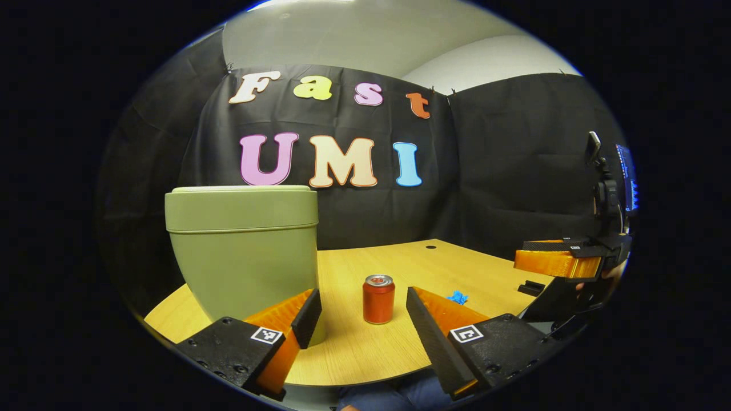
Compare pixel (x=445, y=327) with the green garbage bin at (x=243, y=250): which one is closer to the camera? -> Pixel (x=445, y=327).
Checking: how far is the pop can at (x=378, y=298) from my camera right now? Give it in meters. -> 0.267 meters.
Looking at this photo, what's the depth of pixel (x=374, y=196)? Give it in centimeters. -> 87.2 centimeters.
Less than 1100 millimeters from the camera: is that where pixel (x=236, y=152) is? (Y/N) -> Y.
